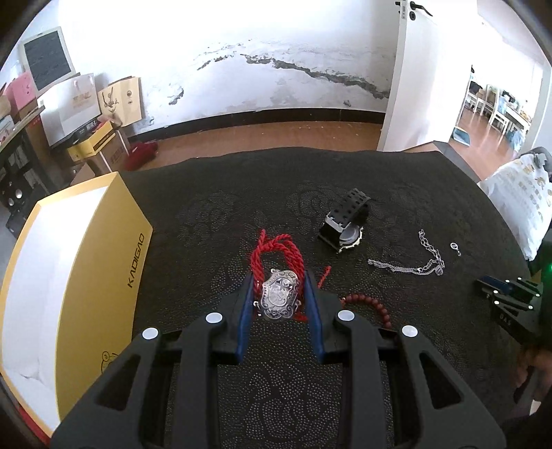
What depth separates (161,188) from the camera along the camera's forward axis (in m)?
0.33

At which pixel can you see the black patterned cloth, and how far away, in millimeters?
(262,193), 308 millimeters

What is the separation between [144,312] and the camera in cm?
19.6

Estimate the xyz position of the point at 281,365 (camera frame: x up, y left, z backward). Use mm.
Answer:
(-133, -4, -166)

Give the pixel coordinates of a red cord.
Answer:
[276,246]

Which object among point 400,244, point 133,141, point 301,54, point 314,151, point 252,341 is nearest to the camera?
point 252,341

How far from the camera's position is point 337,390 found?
14.6 centimetres

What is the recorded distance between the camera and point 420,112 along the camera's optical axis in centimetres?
97.5

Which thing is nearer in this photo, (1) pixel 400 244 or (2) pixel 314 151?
(1) pixel 400 244

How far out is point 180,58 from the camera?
3.145 ft

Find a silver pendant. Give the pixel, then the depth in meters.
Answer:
(278, 297), 0.111 meters

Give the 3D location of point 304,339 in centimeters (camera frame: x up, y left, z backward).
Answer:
(-11.2, -2.7, -18.2)

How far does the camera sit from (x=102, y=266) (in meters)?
0.15

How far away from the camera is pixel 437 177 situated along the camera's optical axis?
334mm

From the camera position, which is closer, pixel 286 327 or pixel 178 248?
pixel 286 327

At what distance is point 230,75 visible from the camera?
1.12m

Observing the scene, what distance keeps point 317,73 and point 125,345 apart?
1579 millimetres

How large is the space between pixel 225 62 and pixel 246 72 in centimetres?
16.4

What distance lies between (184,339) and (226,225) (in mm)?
214

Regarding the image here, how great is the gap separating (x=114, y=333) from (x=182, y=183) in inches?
10.31
